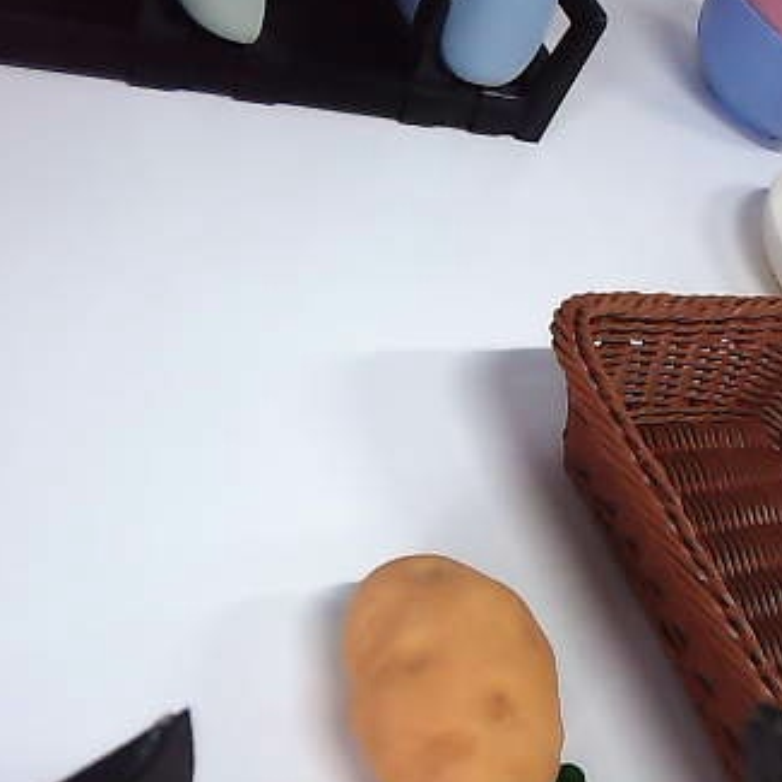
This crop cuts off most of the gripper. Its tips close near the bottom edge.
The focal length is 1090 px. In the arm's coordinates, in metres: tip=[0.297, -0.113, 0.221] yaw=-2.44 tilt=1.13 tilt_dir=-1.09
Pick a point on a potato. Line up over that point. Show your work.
Potato: pixel (448, 658)
Going straight down, the gripper lands: below the picture
Gap right in the picture ≈ 0.054 m
Gap up in the picture ≈ 0.113 m
Picture right, in the arm's axes = (cos(yaw), sin(yaw)) = (cos(-2.44), sin(-2.44)) = (-0.764, -0.645)
Picture up, in the arm's axes = (-sin(yaw), cos(yaw)) = (0.645, -0.764)
Move = gap right × picture right + gap up × picture up = 0.054 × (-0.764, -0.645) + 0.113 × (0.645, -0.764) = (0.032, -0.121) m
Goal = tip + move = (0.297, -0.113) + (0.032, -0.121) = (0.329, -0.234) m
Length of the move = √(0.032² + (-0.121)²) = 0.125 m
Lined up already (within 0.02 m)? 0.125 ≥ 0.02, so no
